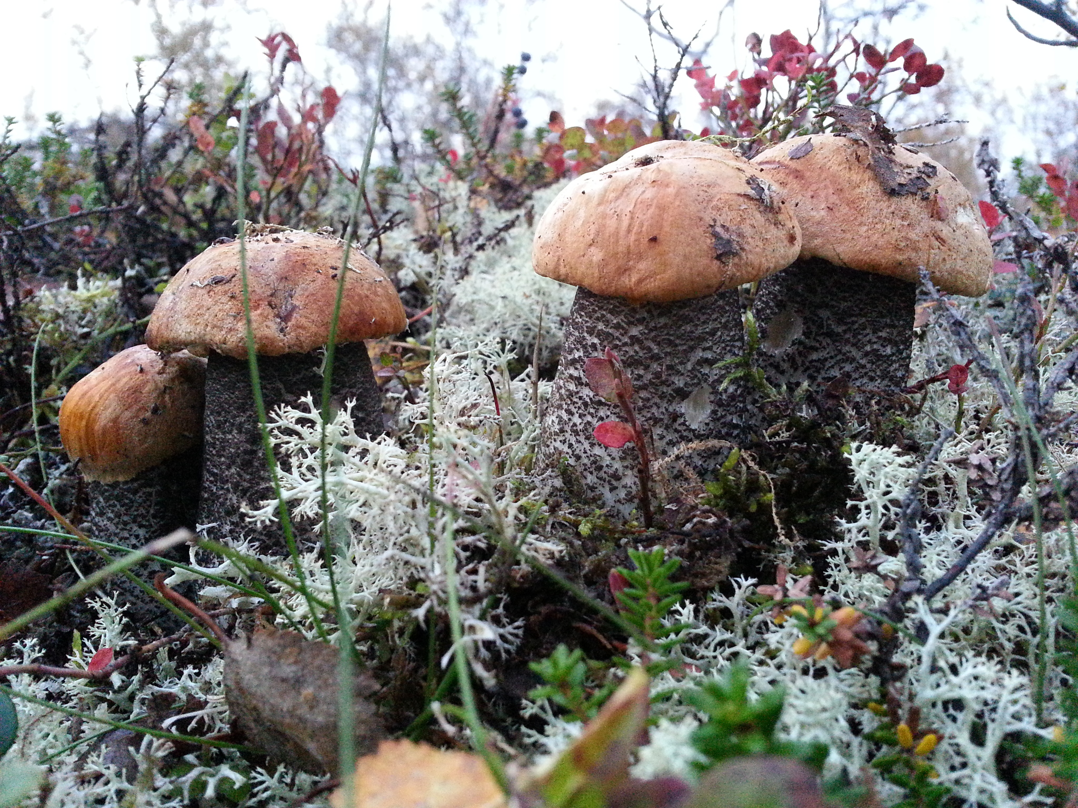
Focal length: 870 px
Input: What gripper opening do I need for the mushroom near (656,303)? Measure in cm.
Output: 7.3 centimetres
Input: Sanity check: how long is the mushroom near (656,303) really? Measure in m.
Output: 0.130 metres
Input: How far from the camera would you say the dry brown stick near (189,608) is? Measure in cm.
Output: 27.2 centimetres
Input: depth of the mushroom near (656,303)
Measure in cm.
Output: 31.2 centimetres
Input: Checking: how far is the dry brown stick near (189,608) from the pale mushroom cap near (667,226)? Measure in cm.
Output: 19.5 centimetres
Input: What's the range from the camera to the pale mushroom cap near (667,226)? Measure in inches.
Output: 11.1 inches
